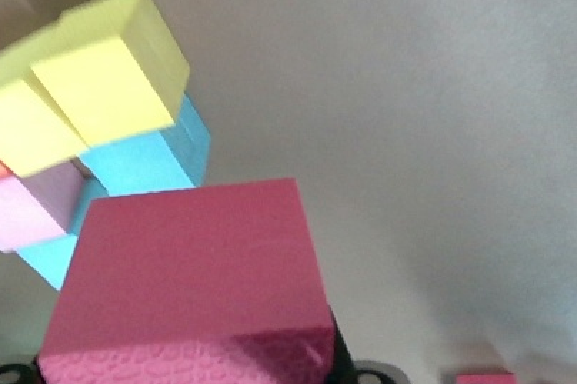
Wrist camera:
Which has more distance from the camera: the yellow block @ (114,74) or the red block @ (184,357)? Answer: The yellow block is the more distant one.
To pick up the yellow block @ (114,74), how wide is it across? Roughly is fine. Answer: About 8 centimetres.
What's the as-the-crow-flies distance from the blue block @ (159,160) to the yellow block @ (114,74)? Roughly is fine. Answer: I get 7 centimetres.
